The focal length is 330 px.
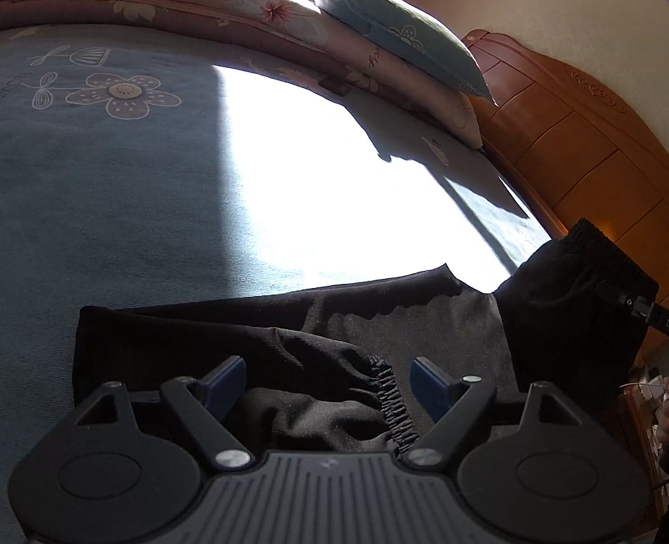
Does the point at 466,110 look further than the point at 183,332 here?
Yes

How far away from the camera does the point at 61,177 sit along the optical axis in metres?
0.219

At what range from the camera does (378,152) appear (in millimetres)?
595

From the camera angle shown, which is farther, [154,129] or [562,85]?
[562,85]

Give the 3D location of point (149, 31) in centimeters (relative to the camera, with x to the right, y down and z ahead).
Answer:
(-46.4, -62.1, 56.3)

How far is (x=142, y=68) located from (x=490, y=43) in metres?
1.724

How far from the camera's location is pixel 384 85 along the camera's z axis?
939mm

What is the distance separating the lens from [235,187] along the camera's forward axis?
12.82 inches

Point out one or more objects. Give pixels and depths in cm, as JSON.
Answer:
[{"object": "black trousers", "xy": [253, 340], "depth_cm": 20.5}, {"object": "headboard", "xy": [587, 133], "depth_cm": 90.2}]

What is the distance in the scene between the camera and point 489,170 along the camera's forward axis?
3.544 ft

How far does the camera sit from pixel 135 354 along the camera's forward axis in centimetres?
16.8

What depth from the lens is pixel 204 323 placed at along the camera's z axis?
19.5 cm

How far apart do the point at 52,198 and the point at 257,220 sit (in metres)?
0.204

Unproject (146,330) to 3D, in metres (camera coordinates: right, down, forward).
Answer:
(-0.115, 0.035, 0.176)

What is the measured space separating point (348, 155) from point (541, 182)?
93.1 centimetres

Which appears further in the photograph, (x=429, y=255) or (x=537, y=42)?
(x=537, y=42)

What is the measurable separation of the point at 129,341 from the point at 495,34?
6.704ft

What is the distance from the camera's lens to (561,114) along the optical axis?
39.14 inches
